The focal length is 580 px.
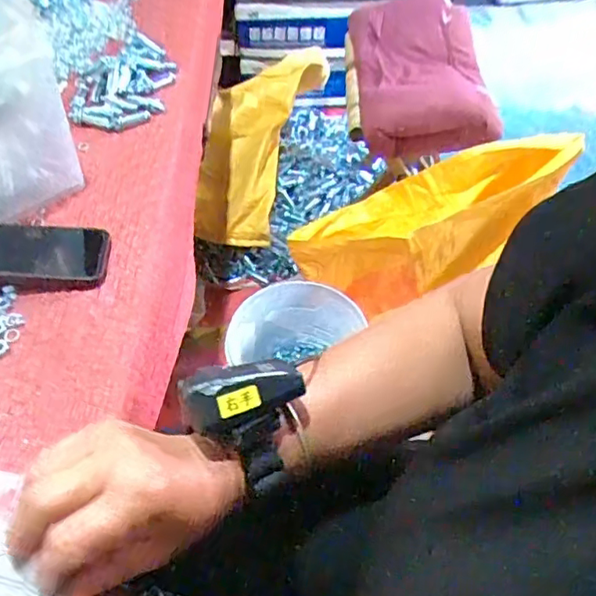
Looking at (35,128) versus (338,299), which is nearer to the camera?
(35,128)

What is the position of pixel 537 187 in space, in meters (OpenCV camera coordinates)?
(0.317, -0.144, 0.816)

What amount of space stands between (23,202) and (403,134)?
583 millimetres

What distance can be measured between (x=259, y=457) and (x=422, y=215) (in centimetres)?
63.1

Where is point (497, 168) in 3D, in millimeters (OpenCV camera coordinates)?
(261, -167, 805)

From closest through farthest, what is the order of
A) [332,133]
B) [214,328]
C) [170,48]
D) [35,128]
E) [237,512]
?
[237,512] < [35,128] < [170,48] < [214,328] < [332,133]

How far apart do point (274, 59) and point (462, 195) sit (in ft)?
2.958

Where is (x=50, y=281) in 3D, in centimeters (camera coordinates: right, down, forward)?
(-24.6, -1.6, 56.2)

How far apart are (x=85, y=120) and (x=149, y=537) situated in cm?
60.7

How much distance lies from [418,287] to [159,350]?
481 millimetres

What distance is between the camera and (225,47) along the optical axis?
5.223 feet

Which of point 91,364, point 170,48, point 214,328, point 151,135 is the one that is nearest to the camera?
point 91,364

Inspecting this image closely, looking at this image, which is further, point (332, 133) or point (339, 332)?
point (332, 133)

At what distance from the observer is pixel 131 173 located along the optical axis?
663 millimetres

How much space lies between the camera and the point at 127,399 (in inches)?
19.51

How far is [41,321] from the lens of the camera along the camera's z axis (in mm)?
532

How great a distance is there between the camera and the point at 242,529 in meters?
0.339

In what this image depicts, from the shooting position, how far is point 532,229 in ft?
1.119

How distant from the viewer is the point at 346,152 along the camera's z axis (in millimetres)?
1286

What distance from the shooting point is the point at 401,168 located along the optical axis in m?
1.171

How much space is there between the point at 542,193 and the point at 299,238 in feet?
1.127

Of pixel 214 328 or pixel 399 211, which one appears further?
pixel 214 328

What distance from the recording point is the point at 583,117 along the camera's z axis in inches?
70.98
